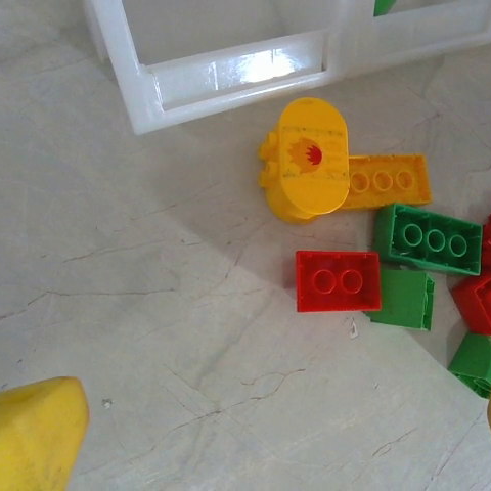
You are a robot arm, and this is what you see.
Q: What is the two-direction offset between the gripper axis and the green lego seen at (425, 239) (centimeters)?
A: 8.2 centimeters right; 2.7 centimeters down
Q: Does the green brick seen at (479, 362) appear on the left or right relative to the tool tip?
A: Right
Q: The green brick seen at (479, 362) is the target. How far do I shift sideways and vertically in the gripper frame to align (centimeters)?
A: 11.5 centimeters right; 9.3 centimeters down
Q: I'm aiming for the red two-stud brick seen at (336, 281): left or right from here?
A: Right
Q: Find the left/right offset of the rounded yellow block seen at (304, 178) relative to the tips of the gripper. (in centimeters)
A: 1.0 centimeters right
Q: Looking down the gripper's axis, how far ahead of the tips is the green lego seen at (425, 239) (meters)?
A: 0.144 meters
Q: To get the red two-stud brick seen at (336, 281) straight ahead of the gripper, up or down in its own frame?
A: Down
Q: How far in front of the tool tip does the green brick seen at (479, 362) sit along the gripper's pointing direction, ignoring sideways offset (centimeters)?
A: 11.4 centimeters
